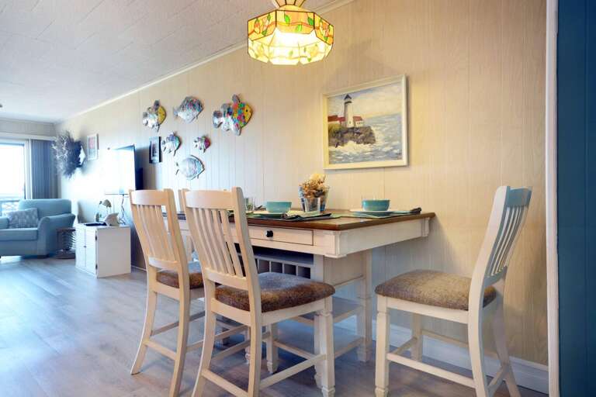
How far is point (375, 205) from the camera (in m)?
1.95
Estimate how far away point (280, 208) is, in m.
1.96
